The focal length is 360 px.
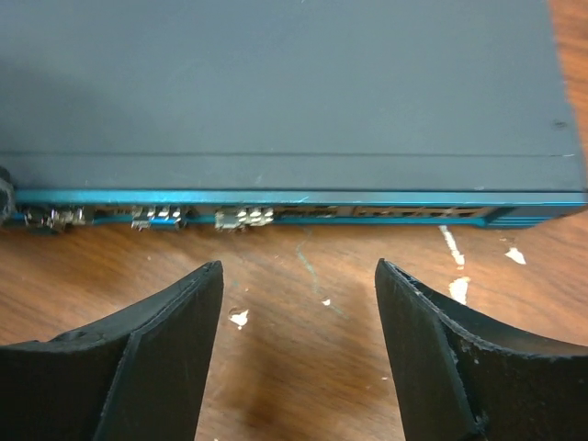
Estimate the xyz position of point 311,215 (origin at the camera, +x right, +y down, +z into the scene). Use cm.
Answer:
(0.5, -0.5, 17.3)

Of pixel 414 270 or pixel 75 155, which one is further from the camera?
pixel 414 270

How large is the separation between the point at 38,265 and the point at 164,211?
0.284 feet

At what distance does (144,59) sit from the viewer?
0.540ft

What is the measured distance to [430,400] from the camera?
8.8 cm

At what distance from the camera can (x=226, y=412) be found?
16.4 centimetres

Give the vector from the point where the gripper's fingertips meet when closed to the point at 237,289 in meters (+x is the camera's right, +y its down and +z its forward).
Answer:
(-0.030, 0.013, 0.029)

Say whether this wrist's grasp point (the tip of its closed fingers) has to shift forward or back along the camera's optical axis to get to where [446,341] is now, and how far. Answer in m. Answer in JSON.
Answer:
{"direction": "back", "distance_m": 0.071}

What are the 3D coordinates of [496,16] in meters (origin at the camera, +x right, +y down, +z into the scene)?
(0.091, -0.098, 0.167)

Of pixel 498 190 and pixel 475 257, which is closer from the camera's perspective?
pixel 498 190

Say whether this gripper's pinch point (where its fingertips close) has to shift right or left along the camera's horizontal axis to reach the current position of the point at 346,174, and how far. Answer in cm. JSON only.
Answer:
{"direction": "right", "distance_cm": 2.0}

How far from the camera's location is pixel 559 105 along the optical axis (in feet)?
0.51

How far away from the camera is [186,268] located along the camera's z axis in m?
0.18

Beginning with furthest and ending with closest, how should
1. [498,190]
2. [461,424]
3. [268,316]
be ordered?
[268,316]
[498,190]
[461,424]

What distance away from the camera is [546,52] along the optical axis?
0.16 m

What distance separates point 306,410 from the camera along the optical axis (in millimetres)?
163

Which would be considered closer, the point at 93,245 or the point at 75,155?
the point at 75,155

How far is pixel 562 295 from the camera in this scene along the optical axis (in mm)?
174

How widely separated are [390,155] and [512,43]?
0.08 m

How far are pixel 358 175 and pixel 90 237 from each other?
5.57 inches

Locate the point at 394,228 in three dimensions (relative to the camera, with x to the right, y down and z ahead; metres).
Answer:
(0.048, 0.001, 0.185)

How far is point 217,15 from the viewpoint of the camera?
0.17 m

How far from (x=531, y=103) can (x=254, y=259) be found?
14.4 centimetres

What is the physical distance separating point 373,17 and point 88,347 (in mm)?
175

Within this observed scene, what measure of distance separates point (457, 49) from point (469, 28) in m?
0.01

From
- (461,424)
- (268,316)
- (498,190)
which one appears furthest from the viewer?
(268,316)

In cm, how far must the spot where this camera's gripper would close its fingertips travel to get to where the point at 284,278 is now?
3.2
